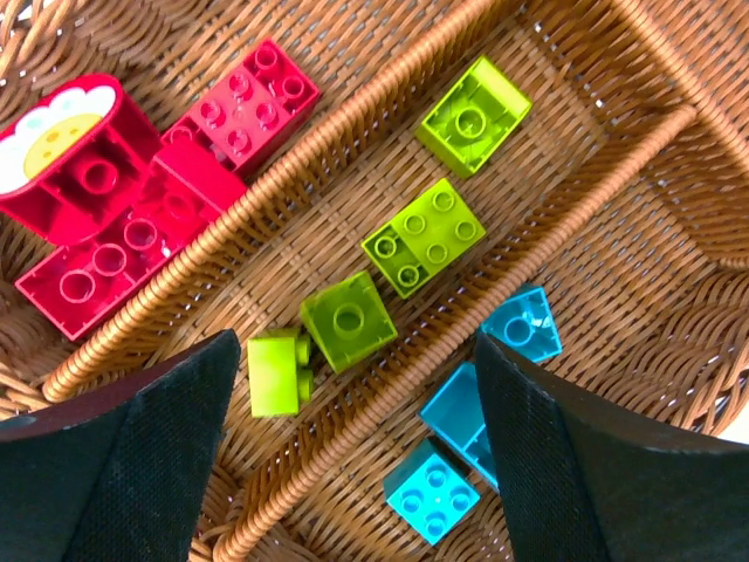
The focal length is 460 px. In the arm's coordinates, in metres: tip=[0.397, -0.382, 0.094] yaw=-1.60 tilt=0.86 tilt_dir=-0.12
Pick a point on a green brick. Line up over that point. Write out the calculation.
Green brick: pixel (482, 108)
Spot straight below the gripper: (349, 321)
Error right in the image ≈ 0.057 m
Error up in the image ≈ 0.094 m
Image right, in the arm's axes = (cos(yaw), sin(yaw)) = (cos(-1.60), sin(-1.60)) = (-0.029, -1.000)
Image up, in the arm's axes = (-sin(yaw), cos(yaw)) = (1.000, -0.029)
Move = error right · image right + error up · image up = 0.057 · (-0.029, -1.000) + 0.094 · (1.000, -0.029) = (0.092, -0.060) m
New position = tip + move = (0.397, -0.382) + (0.092, -0.060) = (0.489, -0.442) m
Length of the move = √(0.092² + (-0.060)²) = 0.110 m
Already lined up (within 0.02 m)? 0.110 ≥ 0.02, so no
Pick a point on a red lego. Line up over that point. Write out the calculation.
Red lego: pixel (255, 108)
Spot straight below the gripper: (349, 321)
Error right in the image ≈ -0.040 m
Error up in the image ≈ 0.090 m
Image right, in the arm's axes = (cos(yaw), sin(yaw)) = (cos(-1.60), sin(-1.60)) = (-0.029, -1.000)
Image up, in the arm's axes = (-sin(yaw), cos(yaw)) = (1.000, -0.029)
Move = error right · image right + error up · image up = -0.040 · (-0.029, -1.000) + 0.090 · (1.000, -0.029) = (0.091, 0.037) m
New position = tip + move = (0.397, -0.382) + (0.091, 0.037) = (0.488, -0.345) m
Length of the move = √(0.091² + 0.037²) = 0.098 m
Already lined up (within 0.02 m)? 0.098 ≥ 0.02, so no
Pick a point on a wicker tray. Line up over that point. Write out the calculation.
Wicker tray: pixel (644, 213)
Spot straight below the gripper: (349, 321)
Error right in the image ≈ 0.151 m
Error up in the image ≈ 0.052 m
Image right, in the arm's axes = (cos(yaw), sin(yaw)) = (cos(-1.60), sin(-1.60)) = (-0.029, -1.000)
Image up, in the arm's axes = (-sin(yaw), cos(yaw)) = (1.000, -0.029)
Move = error right · image right + error up · image up = 0.151 · (-0.029, -1.000) + 0.052 · (1.000, -0.029) = (0.048, -0.153) m
New position = tip + move = (0.397, -0.382) + (0.048, -0.153) = (0.445, -0.535) m
Length of the move = √(0.048² + (-0.153)²) = 0.160 m
Already lined up (within 0.02 m)? 0.160 ≥ 0.02, so no
